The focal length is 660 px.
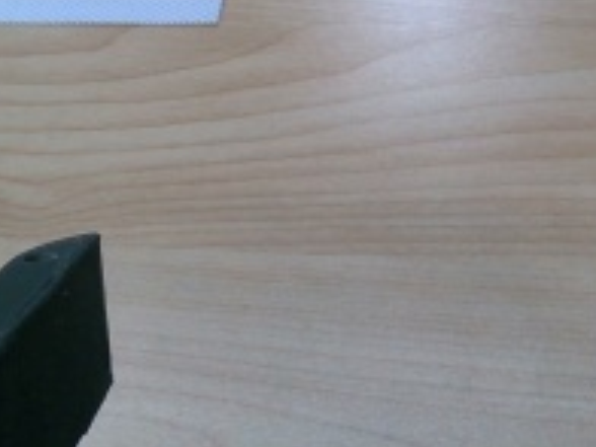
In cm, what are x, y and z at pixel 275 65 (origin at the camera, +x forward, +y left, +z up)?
(20.0, 0.7, 4.8)

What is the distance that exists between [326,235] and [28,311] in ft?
0.318

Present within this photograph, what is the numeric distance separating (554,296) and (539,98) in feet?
0.203

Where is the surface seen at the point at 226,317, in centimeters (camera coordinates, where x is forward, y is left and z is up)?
(15.1, 1.6, -2.2)

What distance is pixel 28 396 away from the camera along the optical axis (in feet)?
0.236

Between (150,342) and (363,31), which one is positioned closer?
(150,342)

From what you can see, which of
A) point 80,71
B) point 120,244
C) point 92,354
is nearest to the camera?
point 92,354

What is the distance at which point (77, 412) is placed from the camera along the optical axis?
0.276ft

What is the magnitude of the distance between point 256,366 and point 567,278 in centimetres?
7.4

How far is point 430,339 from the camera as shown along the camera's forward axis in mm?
145

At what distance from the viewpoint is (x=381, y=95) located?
18.9 cm

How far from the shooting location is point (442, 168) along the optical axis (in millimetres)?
172

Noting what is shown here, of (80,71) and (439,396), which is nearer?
(439,396)

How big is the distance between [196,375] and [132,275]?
3.1 centimetres

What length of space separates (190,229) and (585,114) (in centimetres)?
11.0

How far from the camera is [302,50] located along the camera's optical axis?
20.3cm

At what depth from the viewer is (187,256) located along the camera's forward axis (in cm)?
16.1

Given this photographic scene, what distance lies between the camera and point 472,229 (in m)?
0.160

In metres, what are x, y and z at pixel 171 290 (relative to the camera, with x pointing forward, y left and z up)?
(0.156, 0.030, -0.016)

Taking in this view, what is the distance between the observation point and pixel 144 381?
0.143 m

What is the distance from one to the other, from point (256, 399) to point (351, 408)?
2.0 cm

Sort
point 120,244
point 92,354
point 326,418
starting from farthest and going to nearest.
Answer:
point 120,244, point 326,418, point 92,354
